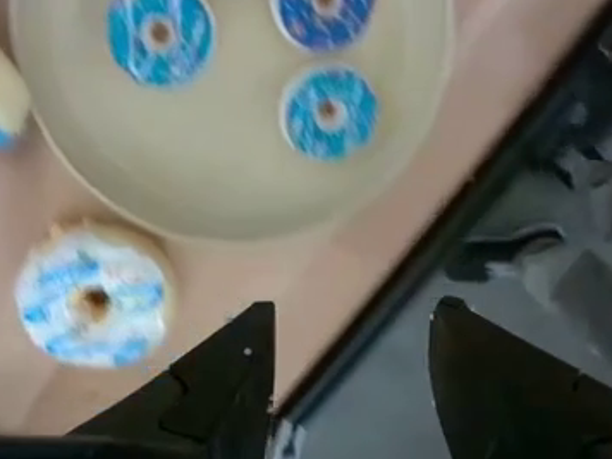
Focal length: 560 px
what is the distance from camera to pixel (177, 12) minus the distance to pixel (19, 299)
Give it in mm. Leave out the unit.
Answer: -37
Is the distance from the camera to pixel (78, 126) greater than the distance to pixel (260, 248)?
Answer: no
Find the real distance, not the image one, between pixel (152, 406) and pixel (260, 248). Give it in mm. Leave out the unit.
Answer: 262
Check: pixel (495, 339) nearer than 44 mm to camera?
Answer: no
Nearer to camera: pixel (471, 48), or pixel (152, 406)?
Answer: pixel (152, 406)
